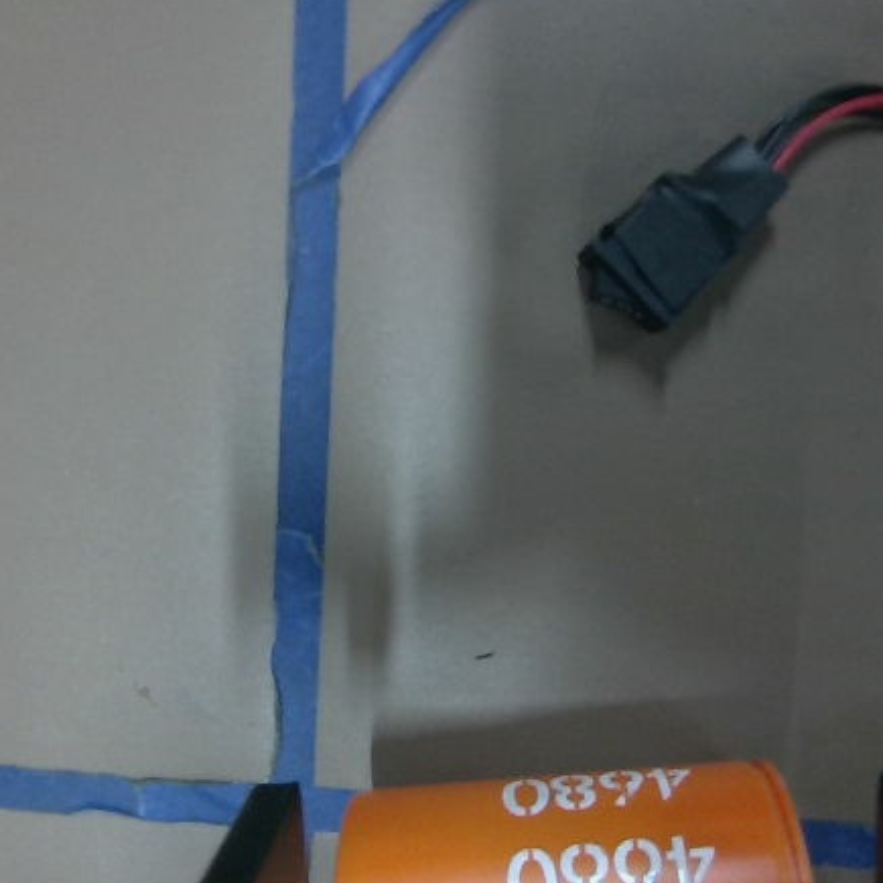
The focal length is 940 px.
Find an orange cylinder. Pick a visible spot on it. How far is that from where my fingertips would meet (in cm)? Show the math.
Where the fingertips would meet: at (582, 800), depth ≈ 16.0 cm
Orange cylinder: at (662, 855), depth ≈ 15.9 cm
Forward = object depth - fingertip depth = 15.9 - 16.0 = -0.1 cm
Right of the fingertips ≈ 1.3 cm
Down from the fingertips ≈ 0.9 cm
Total distance = √(forward² + right² + down²) = √((-0.1)² + 1.3² + 0.9²) = 1.6 cm
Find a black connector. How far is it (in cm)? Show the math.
Position in the image: (650, 260)
Edges: (607, 306), (757, 155)
Size in the image = √((757 - 607)² + (306 - 155)²) = 213 px
Real size ≈ 3.8 cm
Depth = focal length × real size / size in the image = 940 × 3.8 / 213 = 16.8 cm
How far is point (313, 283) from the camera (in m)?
0.185
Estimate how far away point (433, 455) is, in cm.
18.9
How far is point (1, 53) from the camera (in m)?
0.180
